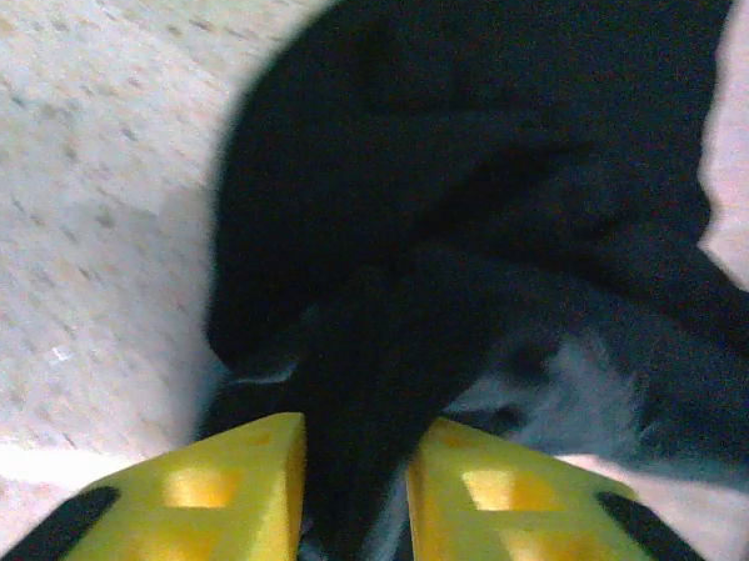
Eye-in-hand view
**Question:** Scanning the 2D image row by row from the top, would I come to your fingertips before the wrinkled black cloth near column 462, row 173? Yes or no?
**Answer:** no

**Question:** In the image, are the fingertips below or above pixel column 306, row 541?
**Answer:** above

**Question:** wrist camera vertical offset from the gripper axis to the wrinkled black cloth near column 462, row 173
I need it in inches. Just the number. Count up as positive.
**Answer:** +0.6

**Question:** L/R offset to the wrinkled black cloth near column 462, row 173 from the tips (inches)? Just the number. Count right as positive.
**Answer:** +1.6

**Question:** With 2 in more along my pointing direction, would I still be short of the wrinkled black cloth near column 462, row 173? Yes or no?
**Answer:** yes

